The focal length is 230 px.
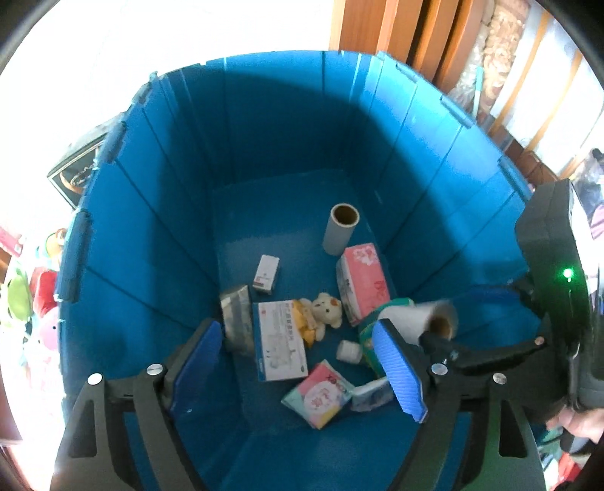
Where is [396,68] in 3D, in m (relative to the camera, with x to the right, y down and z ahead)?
(0.157, -0.306, 0.260)

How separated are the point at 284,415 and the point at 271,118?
0.522 m

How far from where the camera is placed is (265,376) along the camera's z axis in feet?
0.986

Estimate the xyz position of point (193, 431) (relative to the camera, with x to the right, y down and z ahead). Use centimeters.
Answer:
(-10.0, 16.5, 15.8)

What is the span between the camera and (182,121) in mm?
315

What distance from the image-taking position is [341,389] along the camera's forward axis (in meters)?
0.298

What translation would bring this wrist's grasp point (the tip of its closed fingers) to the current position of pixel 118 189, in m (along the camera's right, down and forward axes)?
(-0.152, -0.092, 0.016)

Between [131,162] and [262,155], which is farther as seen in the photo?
[262,155]

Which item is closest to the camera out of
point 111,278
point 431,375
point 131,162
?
point 431,375

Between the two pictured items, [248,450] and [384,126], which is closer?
[248,450]

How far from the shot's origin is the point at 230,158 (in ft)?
1.427

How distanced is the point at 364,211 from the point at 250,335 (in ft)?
1.116

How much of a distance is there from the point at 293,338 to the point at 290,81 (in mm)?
427

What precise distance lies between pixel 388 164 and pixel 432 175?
0.109 meters

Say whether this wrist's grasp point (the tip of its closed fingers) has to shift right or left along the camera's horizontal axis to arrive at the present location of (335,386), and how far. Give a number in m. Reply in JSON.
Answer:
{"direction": "right", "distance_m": 0.052}

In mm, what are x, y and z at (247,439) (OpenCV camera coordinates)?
(-79, 276, 269)

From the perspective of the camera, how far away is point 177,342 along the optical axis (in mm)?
198

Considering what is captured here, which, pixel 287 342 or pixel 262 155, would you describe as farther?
pixel 262 155

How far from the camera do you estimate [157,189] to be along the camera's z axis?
0.726 feet

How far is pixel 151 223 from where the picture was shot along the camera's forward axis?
20.1cm

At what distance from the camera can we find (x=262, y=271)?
1.274 feet

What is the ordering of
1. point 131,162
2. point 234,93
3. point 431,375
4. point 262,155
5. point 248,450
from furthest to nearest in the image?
point 262,155 → point 234,93 → point 248,450 → point 131,162 → point 431,375

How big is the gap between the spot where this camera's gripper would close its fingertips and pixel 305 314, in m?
0.230

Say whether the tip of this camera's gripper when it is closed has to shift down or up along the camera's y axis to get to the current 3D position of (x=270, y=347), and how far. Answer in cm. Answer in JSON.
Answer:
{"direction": "down", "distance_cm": 9.6}

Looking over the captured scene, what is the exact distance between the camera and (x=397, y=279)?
1.344 ft

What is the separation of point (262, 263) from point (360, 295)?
0.170 metres

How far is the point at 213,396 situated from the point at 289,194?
0.406 metres
